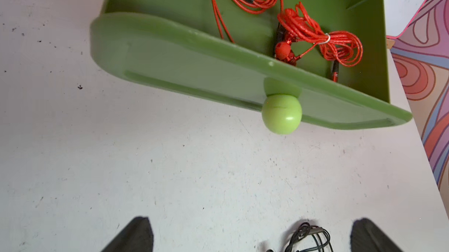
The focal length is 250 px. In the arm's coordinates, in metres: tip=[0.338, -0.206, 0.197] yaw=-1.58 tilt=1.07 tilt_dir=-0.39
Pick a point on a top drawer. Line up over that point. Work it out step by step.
Top drawer: at (209, 66)
Spot straight below the gripper: (146, 230)
Gap right in the picture: about -0.028 m, after correcting for the viewing angle (in raw pixels, the point is right of the landing spot)
Gap up in the picture: about 0.058 m
Picture right, in the arm's axes = (cos(yaw), sin(yaw)) = (cos(-1.58), sin(-1.58)) = (-0.009, -1.000)
Picture up, in the arm's axes = (-sin(yaw), cos(yaw)) = (1.000, -0.009)
Move = gap right * picture right + gap up * picture up = -0.028 * (-0.009, -1.000) + 0.058 * (1.000, -0.009) = (0.058, 0.027) m
New position = tip + move = (0.338, -0.206) + (0.058, 0.027) = (0.396, -0.179) m
Length of the move = sqrt(0.058^2 + 0.027^2) = 0.064 m
Already lined up (within 0.02 m)? 0.064 >= 0.02, so no
